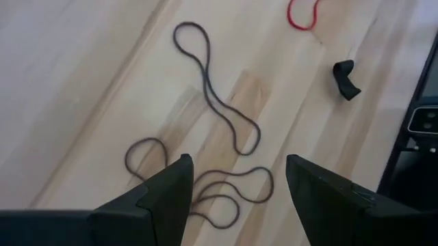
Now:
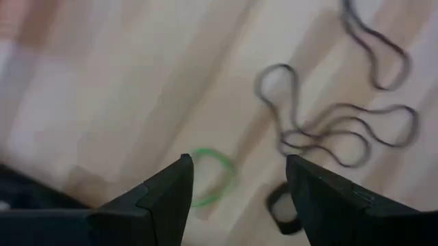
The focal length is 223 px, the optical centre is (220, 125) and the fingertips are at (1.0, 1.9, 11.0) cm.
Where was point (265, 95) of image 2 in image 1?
[134, 169]
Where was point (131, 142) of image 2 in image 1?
out of view
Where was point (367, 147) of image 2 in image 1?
[237, 207]
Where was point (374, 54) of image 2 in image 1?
[233, 125]
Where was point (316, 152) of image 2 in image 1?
[192, 219]
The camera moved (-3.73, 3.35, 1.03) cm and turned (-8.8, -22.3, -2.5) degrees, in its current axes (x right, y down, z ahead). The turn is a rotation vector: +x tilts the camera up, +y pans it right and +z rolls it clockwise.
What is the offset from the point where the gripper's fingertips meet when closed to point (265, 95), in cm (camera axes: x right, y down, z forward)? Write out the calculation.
Match in image 1: (134, 169)
Lens distortion: small
Without the rotation = (134, 169) rotated by (8.8, 22.3, 2.5) degrees = (225, 130)
Shift in x = 225 - 265 = -40 px
Pixels from centre = 225 - 220 = 5 px
Depth = (focal length × move right - pixels from centre × move ahead) / shift = (223 × (-3.73) - 5 × 1.03) / (-40) = (-831.79 - 5.15) / (-40) = -836.94 / (-40) = 20.9 cm
Right of the camera = (x - centre x) × depth / focal length = (265 - 220) × 20.9 / 223 = 4.2 cm
Down from the camera = (y - centre y) × depth / focal length = (95 - 125) × 20.9 / 223 = -2.8 cm
Offset = (right, down, depth) - fingertips = (4.2, -2.8, 20.9) - (1.0, 1.9, 11.0) = (3.2, -4.7, 9.9) cm
Is that point where the fingertips would close? no
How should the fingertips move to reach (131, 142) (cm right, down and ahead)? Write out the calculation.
Match in image 1: out of view, so can't triangulate
Depth ≈ 21.2 cm
Right of the camera = (x - centre x) × depth / focal length = (131 - 220) × 21.2 / 223 = -8.5 cm
Down from the camera = (y - centre y) × depth / focal length = (142 - 125) × 21.2 / 223 = 1.6 cm
Offset = (right, down, depth) - fingertips = (-8.5, 1.6, 21.2) - (1.0, 1.9, 11.0) = (-9.5, -0.3, 10.2) cm
Is that point where the fingertips would close? no
